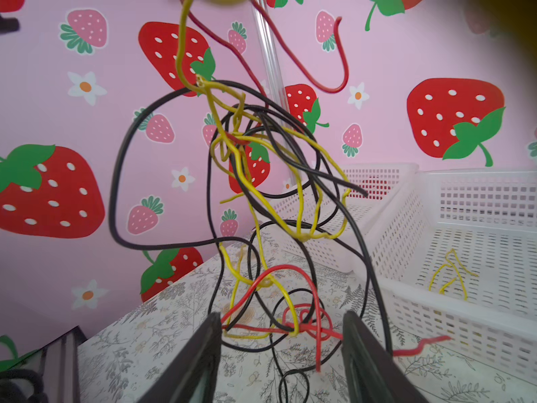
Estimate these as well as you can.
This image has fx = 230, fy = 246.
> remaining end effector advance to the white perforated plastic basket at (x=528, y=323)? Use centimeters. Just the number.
4.9
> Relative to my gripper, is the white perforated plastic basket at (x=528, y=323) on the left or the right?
right
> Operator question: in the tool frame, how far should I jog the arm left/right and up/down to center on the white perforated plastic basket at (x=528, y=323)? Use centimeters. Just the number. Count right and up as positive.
(19.0, -7.2)
